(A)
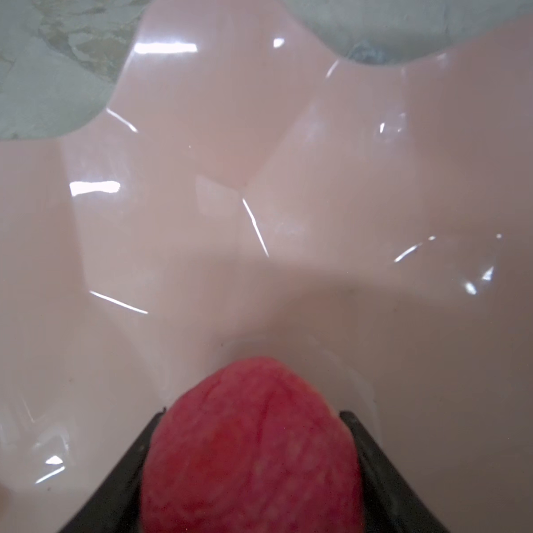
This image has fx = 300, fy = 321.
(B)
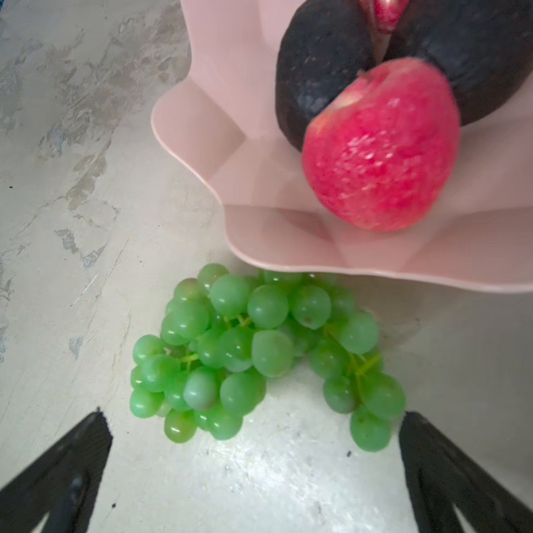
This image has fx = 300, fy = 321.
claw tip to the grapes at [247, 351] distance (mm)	37
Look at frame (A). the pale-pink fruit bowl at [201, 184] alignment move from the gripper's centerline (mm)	left: 17 and up: 64
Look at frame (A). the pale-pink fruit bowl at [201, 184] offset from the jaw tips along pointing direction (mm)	42
